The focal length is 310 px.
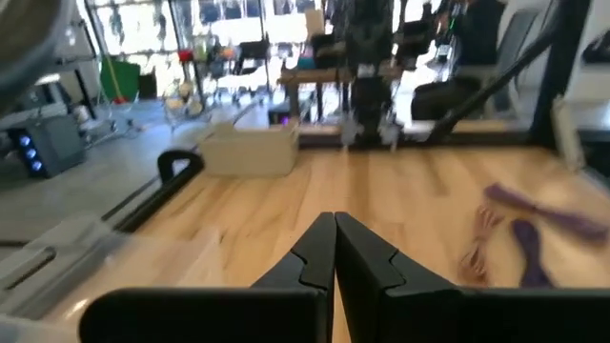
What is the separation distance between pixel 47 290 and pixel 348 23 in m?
0.540

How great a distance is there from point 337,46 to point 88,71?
171.46 inches

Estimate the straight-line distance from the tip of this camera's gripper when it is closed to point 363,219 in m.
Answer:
0.369

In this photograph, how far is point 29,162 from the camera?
2.698 m

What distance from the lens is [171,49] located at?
12.703ft

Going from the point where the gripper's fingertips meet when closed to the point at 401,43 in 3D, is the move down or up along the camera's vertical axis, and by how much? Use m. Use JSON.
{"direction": "up", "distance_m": 0.232}

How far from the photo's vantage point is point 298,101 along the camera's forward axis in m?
1.984

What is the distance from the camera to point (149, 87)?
12.380 ft

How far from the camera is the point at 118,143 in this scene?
139.08 inches

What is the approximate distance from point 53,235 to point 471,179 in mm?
620

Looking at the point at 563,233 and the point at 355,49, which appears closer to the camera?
the point at 563,233

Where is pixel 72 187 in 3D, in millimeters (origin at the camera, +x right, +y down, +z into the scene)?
(-1958, 103, 2553)

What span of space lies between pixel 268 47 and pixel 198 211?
3290mm

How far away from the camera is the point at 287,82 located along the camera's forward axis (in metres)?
1.894

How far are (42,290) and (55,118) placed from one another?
324.4 centimetres

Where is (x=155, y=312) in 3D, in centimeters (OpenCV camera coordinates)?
(-1.8, 1.6, 3.6)

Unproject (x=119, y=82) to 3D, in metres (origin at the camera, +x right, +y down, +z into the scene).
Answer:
(-2.254, -1.112, 3.677)

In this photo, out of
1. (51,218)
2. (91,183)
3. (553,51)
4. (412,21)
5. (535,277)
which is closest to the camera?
(535,277)

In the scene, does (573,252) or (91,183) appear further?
(91,183)

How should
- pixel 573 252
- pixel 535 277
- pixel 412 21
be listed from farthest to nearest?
pixel 412 21 → pixel 573 252 → pixel 535 277

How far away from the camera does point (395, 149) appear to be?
0.692m

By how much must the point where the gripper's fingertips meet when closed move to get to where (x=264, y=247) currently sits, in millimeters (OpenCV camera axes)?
(-69, 80, 315)

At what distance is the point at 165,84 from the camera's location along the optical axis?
12.373 ft

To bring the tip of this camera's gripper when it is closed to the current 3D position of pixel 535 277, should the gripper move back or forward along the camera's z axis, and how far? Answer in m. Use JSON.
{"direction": "forward", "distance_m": 0.224}

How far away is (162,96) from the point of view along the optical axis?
12.527ft

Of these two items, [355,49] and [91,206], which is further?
[91,206]

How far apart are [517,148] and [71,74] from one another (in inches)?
176.52
